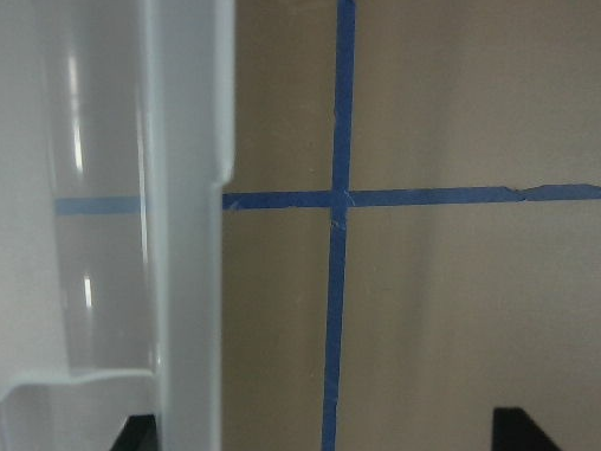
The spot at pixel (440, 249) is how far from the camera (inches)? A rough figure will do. approximately 14 in
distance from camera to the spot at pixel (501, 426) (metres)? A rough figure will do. approximately 0.14 m
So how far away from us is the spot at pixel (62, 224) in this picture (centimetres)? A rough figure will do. approximately 31 cm
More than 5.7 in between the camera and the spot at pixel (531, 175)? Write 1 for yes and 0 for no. 1
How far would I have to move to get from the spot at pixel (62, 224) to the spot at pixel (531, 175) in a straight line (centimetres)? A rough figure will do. approximately 28 cm
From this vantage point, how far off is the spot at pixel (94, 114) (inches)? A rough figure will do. approximately 11 in
